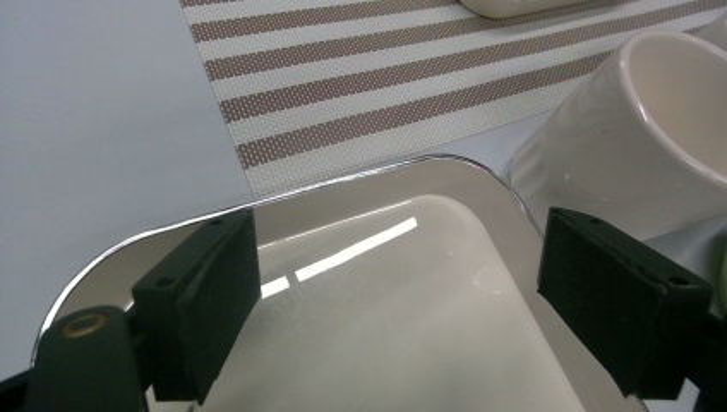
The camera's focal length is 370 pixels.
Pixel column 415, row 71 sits 7 in from the camera.
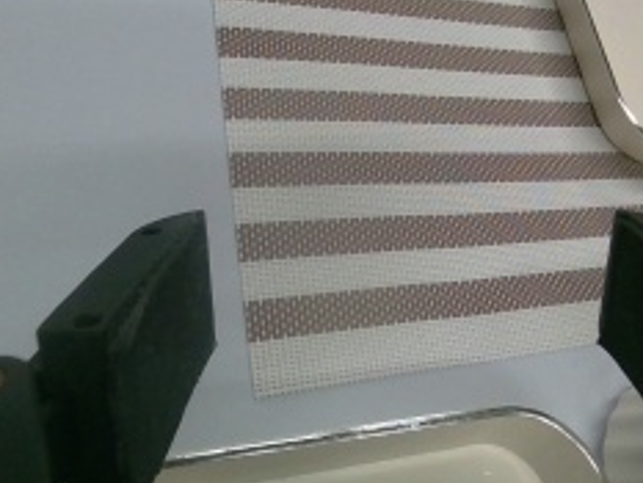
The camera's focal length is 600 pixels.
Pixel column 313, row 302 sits 7 in from the camera.
